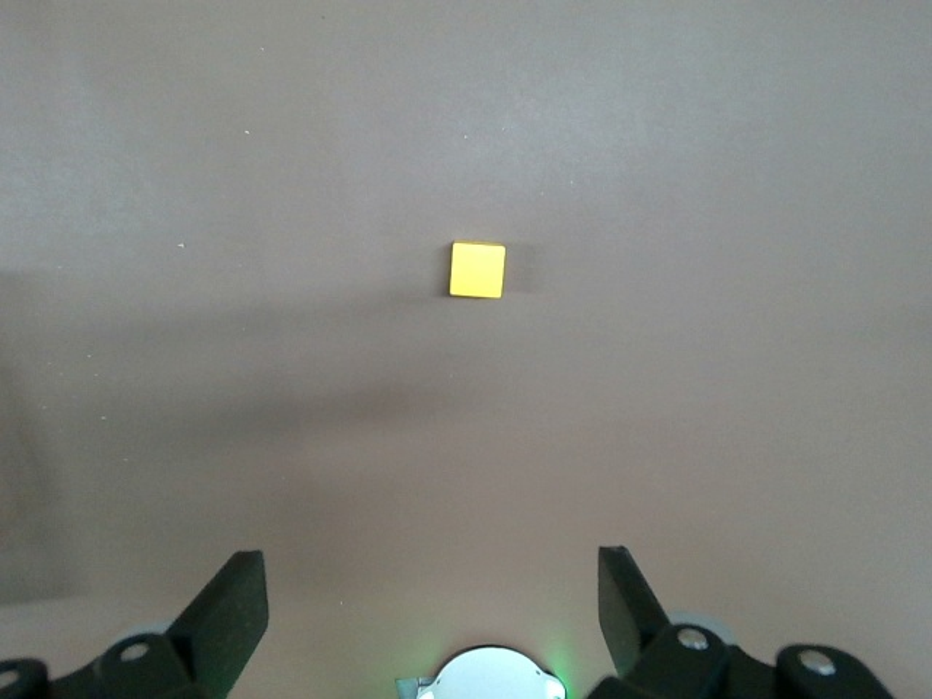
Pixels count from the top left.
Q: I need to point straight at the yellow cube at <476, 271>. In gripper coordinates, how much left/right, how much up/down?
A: right 2.1cm / up 9.2cm
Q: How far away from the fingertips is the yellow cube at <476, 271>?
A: 39.7cm
